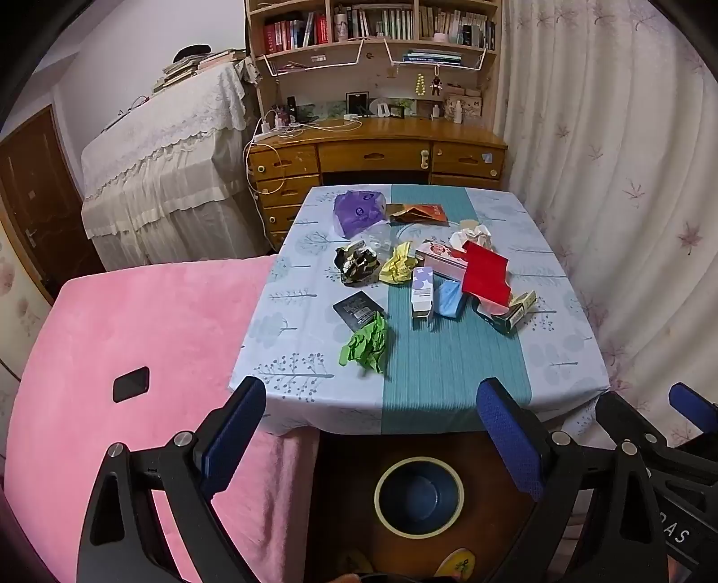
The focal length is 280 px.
the purple bag at (357, 211)-the red bag at (487, 274) closer to camera ... the red bag
which nearer the bin at (420, 496) or the table at (449, 372) ... the table
real distance the purple bag at (357, 211) to the table at (449, 372) ... 0.423 m
